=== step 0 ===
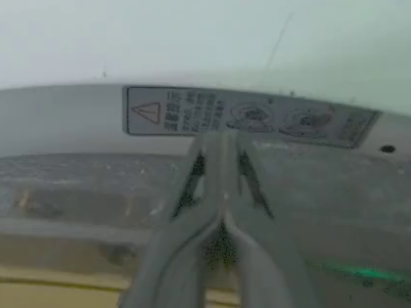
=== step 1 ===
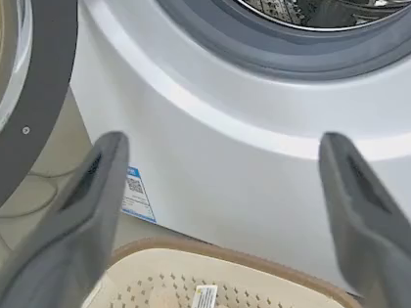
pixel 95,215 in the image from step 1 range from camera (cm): 9
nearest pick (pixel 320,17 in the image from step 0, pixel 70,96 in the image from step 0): pixel 320,17 in the image from step 0
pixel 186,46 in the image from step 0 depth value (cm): 11
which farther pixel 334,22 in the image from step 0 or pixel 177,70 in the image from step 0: pixel 177,70 in the image from step 0
